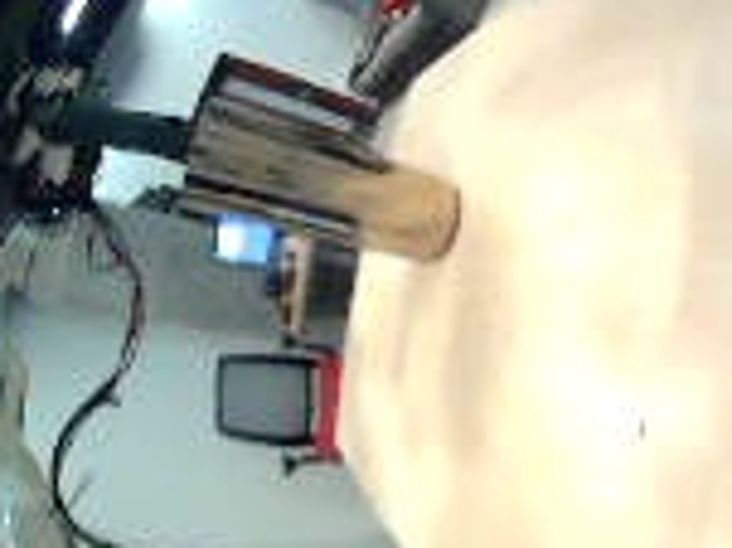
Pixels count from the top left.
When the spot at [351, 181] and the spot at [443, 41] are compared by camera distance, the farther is the spot at [443, 41].
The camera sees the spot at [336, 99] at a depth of 3.900 m.
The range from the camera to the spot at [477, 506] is 0.284 m.
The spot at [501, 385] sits 0.277 m from the camera.
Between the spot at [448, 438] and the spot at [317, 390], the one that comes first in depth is the spot at [448, 438].
